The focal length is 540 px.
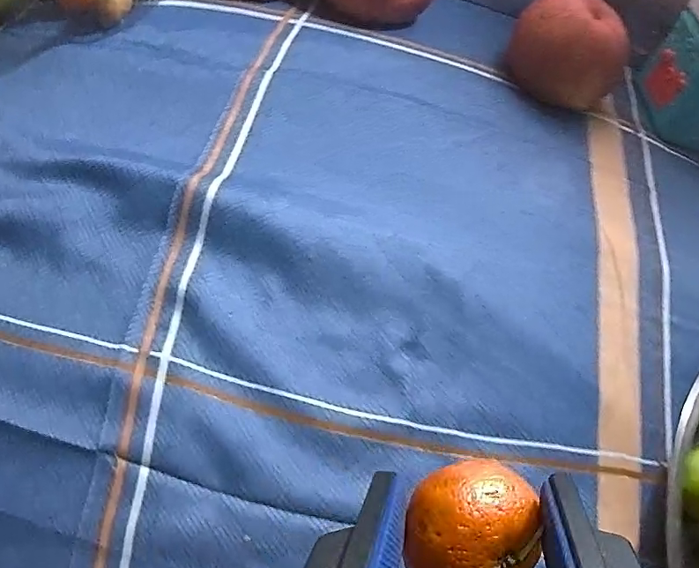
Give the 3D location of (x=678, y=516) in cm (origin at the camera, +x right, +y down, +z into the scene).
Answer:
(13.4, 9.6, 17.9)

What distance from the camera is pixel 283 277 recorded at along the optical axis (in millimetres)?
235

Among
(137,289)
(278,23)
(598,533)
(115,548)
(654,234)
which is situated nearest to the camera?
(598,533)

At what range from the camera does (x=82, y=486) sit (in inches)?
7.21

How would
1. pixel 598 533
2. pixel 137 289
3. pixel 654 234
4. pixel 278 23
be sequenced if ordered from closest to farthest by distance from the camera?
pixel 598 533, pixel 137 289, pixel 654 234, pixel 278 23

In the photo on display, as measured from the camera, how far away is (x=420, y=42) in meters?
0.326

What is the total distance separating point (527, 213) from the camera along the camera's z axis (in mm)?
271

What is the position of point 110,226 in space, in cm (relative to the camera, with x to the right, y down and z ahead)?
(-11.2, -2.9, 23.5)

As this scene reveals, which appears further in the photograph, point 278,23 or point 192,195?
point 278,23

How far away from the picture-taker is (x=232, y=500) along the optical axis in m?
0.192

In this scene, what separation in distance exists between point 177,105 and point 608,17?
0.260 metres

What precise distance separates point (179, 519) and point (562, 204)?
24.4 centimetres

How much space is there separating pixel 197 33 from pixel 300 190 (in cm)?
13.7

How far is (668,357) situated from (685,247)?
83mm

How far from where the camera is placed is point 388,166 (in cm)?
27.1

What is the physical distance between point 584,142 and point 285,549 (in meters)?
0.283

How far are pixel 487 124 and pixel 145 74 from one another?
20.0 cm

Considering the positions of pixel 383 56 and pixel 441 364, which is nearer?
pixel 441 364

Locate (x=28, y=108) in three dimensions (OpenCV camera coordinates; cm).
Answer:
(-18.5, -10.1, 25.7)

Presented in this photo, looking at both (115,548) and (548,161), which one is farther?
(548,161)

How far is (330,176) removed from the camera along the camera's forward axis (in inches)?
10.34

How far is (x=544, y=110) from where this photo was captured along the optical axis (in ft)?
1.032

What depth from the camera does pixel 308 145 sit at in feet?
0.886
